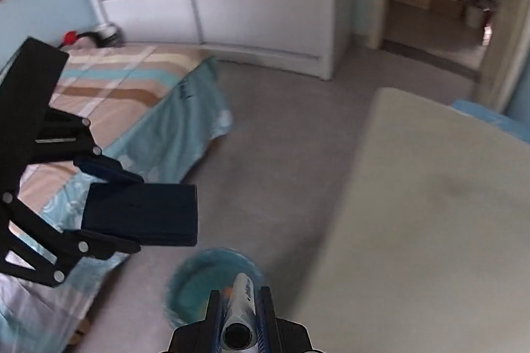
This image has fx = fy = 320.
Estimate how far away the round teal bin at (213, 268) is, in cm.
85.0
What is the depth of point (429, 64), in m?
1.67
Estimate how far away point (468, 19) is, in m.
2.11
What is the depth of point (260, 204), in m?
1.22
